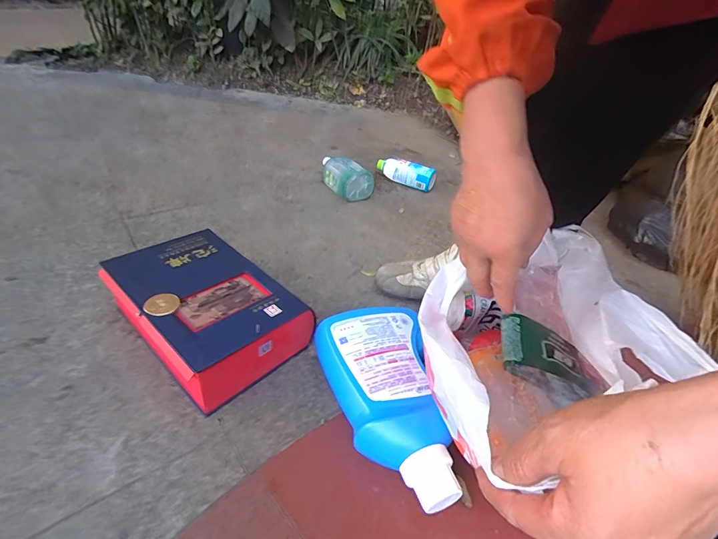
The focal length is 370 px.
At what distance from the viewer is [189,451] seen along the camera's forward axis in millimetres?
464

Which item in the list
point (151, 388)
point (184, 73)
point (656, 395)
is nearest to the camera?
point (656, 395)

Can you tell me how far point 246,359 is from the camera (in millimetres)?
501

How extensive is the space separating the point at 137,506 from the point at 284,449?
16.6 centimetres

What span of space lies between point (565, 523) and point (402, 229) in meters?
0.824

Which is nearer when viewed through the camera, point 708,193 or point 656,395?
point 656,395

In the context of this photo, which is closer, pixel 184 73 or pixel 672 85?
pixel 672 85

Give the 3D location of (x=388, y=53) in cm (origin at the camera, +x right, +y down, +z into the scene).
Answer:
(16.5, -122.5, 210.8)

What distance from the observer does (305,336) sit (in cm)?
59.0

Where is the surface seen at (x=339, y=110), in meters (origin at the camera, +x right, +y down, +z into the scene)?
(-0.095, -0.799, 1.865)

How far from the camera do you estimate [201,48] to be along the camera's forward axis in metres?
2.119

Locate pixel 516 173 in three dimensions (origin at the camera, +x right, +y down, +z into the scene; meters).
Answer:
(0.122, -0.075, 0.289)

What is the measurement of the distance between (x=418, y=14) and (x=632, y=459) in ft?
8.422

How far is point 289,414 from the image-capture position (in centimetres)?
51.8

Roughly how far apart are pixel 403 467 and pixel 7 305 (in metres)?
0.674

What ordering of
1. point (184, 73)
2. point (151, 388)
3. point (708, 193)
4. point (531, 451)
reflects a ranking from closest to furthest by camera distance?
point (531, 451) < point (151, 388) < point (708, 193) < point (184, 73)

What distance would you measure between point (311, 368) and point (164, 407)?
0.208 m

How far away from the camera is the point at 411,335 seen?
55.2 centimetres

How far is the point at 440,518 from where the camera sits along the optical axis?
1.409 ft

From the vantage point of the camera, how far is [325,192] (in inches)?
42.54

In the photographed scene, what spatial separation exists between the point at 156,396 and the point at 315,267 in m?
0.379

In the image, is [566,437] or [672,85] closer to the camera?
[566,437]

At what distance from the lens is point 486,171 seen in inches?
11.60
